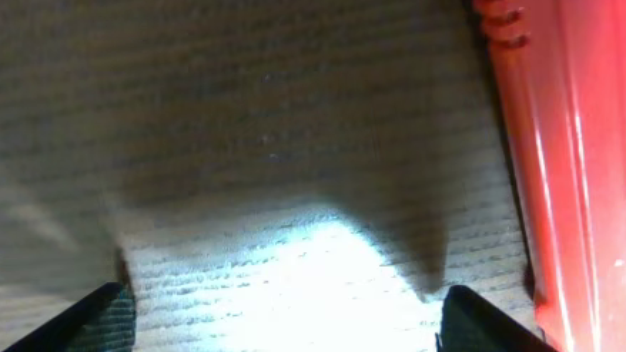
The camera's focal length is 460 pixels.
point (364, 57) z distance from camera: 8 centimetres
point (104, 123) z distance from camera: 8 centimetres
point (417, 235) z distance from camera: 10 centimetres
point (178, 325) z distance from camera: 10 centimetres
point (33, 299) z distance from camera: 9 centimetres
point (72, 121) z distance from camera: 8 centimetres
